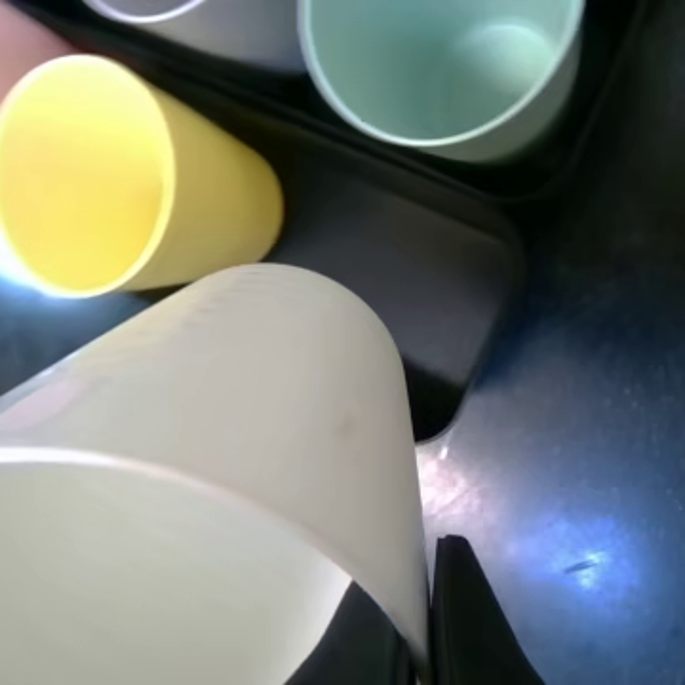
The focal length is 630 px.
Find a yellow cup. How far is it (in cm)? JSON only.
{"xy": [99, 172], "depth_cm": 23.0}
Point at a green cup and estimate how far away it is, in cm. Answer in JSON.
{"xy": [442, 69], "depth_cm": 23.9}
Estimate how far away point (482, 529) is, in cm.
25.6
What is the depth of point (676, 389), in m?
0.231
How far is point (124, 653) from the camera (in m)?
0.099
